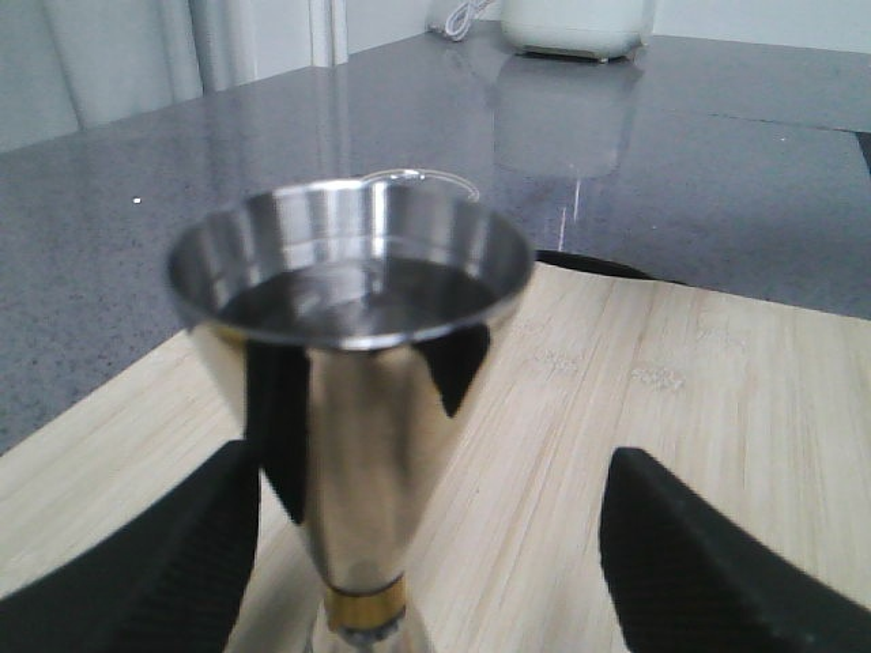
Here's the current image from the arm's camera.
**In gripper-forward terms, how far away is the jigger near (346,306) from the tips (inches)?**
0.4 in

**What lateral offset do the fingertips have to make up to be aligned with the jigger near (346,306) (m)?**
left by 0.015 m

